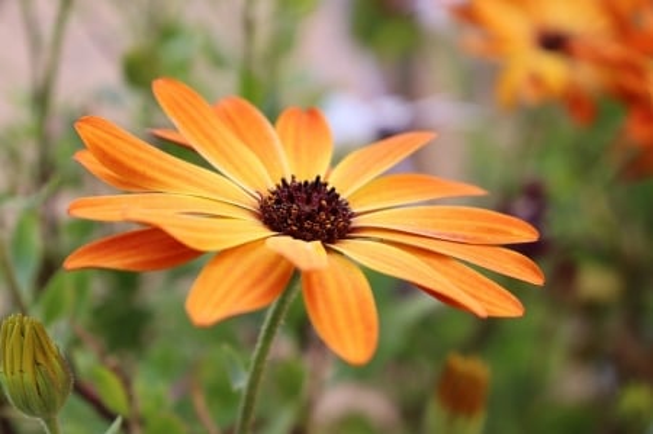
From the viewpoint of this photo, the yellow-orange petal at <154, 205> is 25.5 cm away.
Along the camera's viewing axis, the flower disc florets at <306, 211> is 27.0 cm out.
In camera coordinates, the orange flower at <290, 218> has a depth of 27.8 cm.
The camera is separated from the spot at <164, 353> by 31.1 cm.
Between the spot at <180, 47> and the spot at <218, 195>, the greater distance from the camera belongs to the spot at <180, 47>.
The yellow-orange petal at <154, 205> and the flower disc florets at <306, 211> are 2.6 cm apart.
In this image, the depth of the spot at <70, 293> is roughly 30.4 cm.
